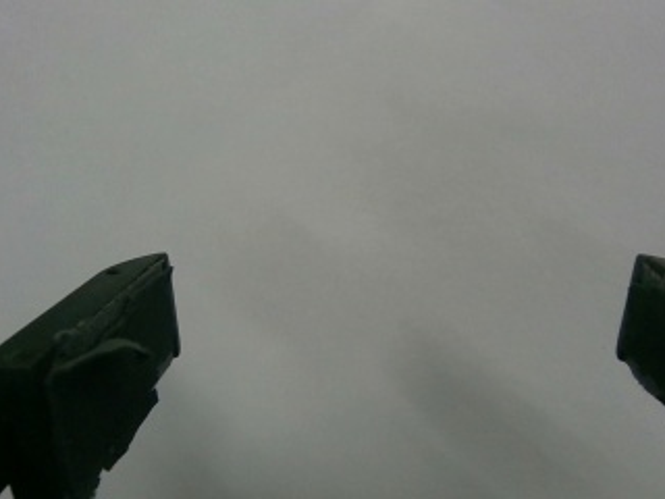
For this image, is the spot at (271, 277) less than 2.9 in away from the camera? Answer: No
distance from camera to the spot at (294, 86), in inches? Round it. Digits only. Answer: 8
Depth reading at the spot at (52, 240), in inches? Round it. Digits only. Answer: 8
